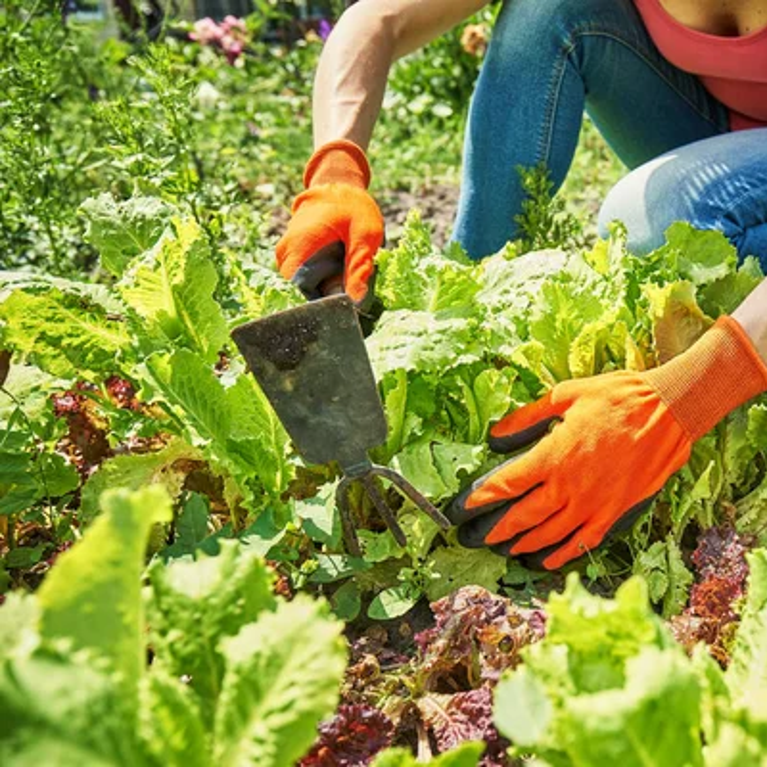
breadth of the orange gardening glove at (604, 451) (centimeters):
9.8
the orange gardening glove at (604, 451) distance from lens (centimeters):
106.5
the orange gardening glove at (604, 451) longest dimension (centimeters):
23.1
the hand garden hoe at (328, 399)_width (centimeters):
6.4
